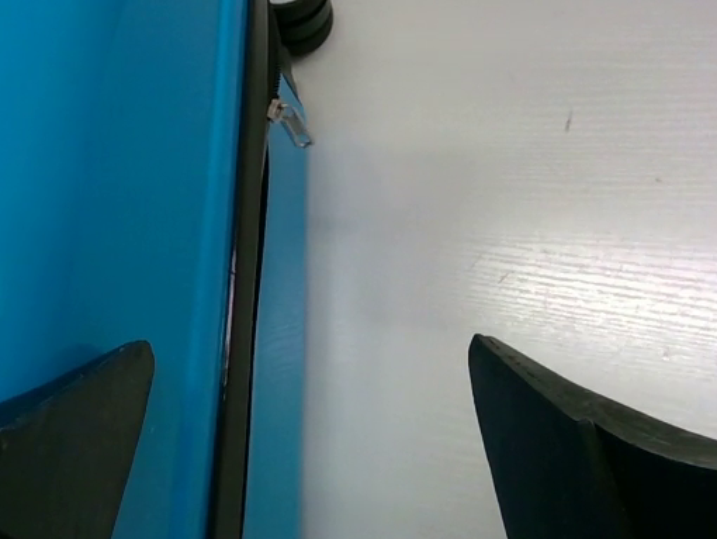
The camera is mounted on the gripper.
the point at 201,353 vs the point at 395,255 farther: point at 395,255
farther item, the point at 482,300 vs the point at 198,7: point at 482,300
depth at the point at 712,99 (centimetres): 30.4
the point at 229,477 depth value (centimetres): 15.9
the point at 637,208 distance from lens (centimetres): 30.0
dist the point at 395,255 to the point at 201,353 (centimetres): 18.7
